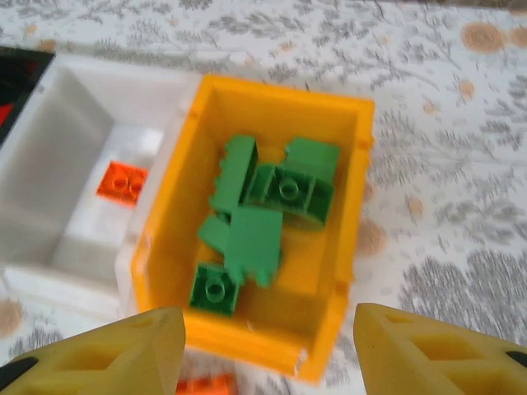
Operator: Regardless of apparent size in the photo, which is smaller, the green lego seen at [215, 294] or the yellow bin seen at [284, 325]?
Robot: green lego
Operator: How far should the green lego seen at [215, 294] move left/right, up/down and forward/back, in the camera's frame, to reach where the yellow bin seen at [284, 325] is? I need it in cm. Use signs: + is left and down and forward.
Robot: -4.8, 2.8, 1.7
